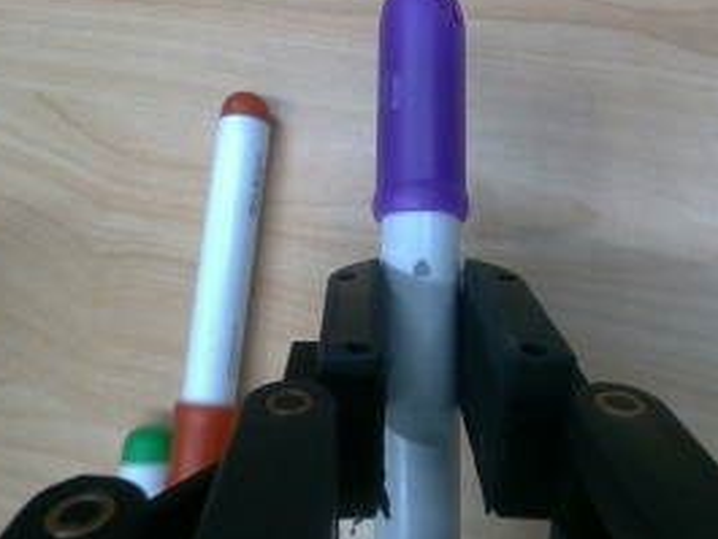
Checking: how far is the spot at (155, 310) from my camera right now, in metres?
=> 0.180 metres.
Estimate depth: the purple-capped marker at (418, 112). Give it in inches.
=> Around 3.9 inches.
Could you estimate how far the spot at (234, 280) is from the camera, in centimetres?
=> About 16.1 centimetres from the camera.
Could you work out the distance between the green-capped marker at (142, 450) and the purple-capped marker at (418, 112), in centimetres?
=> Straight line: 11.6 centimetres.
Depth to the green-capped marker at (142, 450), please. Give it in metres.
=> Its depth is about 0.156 metres.
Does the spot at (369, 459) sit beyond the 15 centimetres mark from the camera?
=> No.
